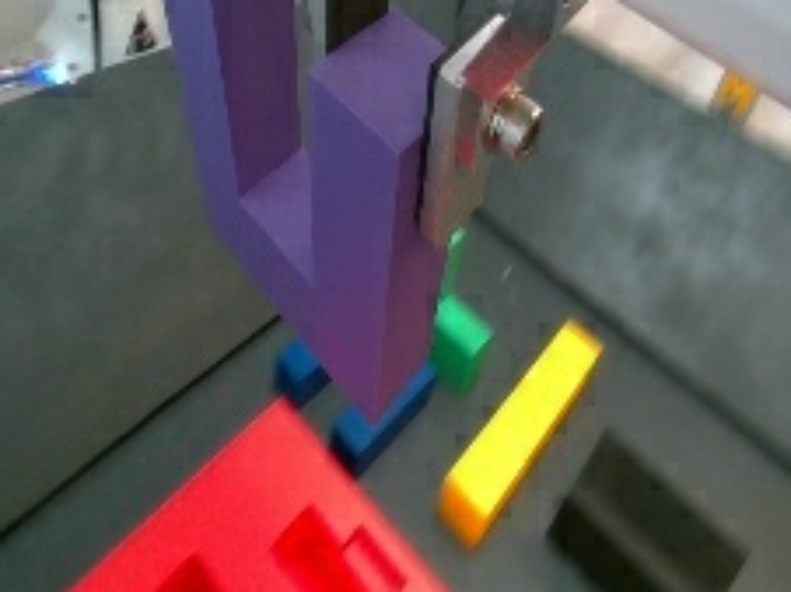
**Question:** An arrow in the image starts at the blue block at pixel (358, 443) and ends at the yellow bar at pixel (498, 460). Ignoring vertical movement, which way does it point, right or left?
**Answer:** Right.

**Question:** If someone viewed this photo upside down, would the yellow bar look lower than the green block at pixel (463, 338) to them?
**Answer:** No.

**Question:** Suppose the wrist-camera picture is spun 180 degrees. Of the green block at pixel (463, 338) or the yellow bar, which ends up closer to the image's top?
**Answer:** The yellow bar.

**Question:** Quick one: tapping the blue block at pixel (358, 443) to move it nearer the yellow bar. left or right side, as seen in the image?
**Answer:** Left.

